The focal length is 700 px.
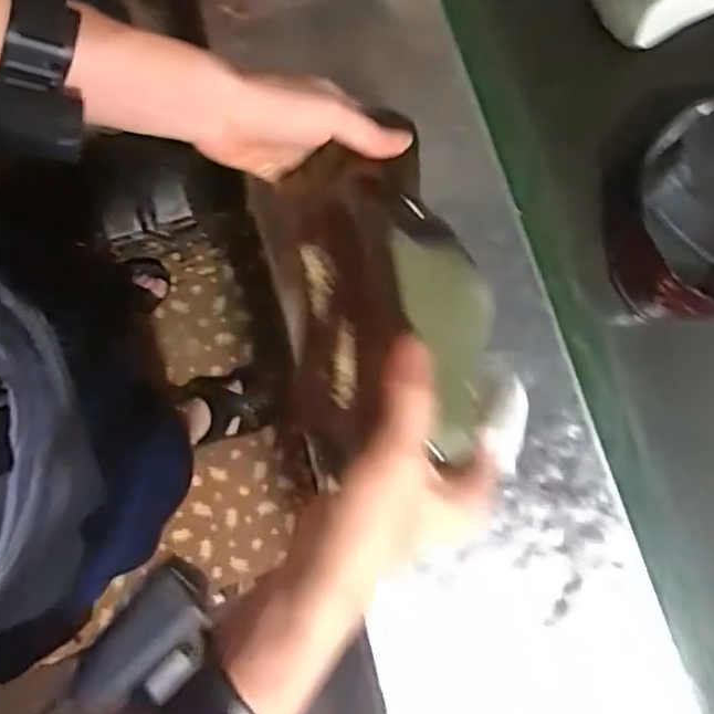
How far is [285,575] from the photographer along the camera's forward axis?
37.4 cm

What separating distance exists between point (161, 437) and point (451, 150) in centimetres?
97.9

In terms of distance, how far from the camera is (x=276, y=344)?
1416mm

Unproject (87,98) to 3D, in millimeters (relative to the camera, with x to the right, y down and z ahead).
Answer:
(-153, -148, 380)

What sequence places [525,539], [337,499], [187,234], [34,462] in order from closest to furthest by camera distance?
[337,499], [34,462], [525,539], [187,234]

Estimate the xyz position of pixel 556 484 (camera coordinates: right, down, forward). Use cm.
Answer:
(16.3, 9.8, 59.4)

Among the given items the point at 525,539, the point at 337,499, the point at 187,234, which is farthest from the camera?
the point at 187,234

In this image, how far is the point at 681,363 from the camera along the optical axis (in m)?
1.006

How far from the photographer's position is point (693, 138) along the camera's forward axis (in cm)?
60.6

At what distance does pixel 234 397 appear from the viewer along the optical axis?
137.0 cm

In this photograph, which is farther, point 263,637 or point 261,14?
point 261,14

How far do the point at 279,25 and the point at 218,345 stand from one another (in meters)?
0.867

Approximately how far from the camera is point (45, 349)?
537mm

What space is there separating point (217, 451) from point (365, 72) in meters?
0.923

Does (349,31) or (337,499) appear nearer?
(337,499)

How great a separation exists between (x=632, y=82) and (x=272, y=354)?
924 mm

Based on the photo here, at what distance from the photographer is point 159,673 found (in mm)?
371

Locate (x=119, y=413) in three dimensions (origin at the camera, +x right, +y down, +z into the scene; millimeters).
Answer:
(-458, 97, 1411)

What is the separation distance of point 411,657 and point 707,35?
64.2cm

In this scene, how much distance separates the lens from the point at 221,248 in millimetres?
1525

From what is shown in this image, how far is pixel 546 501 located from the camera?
1.963 ft

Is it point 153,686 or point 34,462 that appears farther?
point 34,462

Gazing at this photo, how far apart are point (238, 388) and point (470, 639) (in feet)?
2.726
